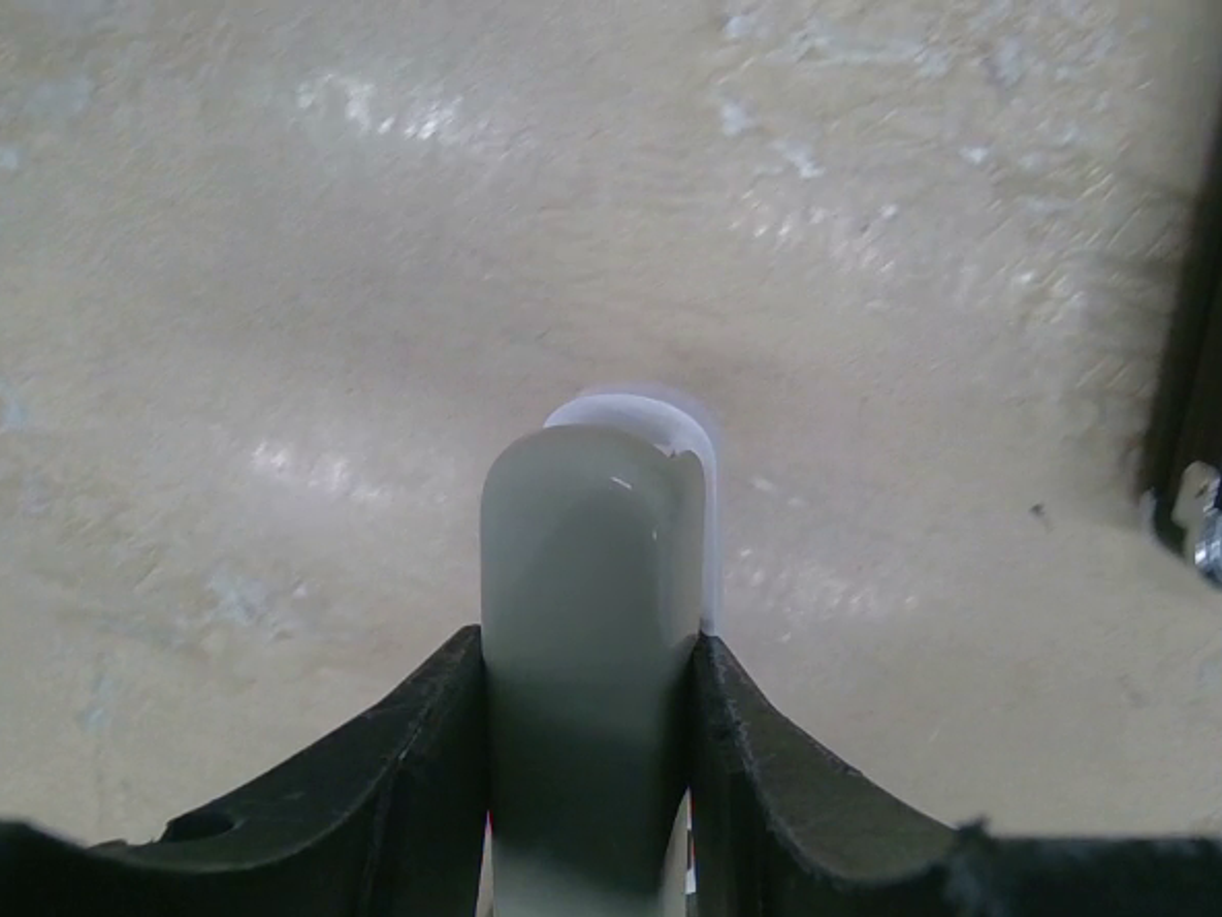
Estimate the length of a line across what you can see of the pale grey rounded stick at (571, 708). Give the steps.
Actual size: about 2.6 cm
Edge pixels: (490, 708), (678, 708)
Apparent size = 678 - 490 = 188 px
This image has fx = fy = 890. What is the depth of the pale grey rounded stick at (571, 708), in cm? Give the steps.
Distance = focal length * actual size / apparent size = 890 * 2.6 / 188 = 12.3 cm
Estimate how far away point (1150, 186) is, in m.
0.20
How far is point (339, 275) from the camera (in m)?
0.20
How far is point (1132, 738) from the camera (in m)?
0.24
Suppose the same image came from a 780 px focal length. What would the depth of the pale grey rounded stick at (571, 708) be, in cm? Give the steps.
Distance = focal length * actual size / apparent size = 780 * 2.6 / 188 = 10.8 cm
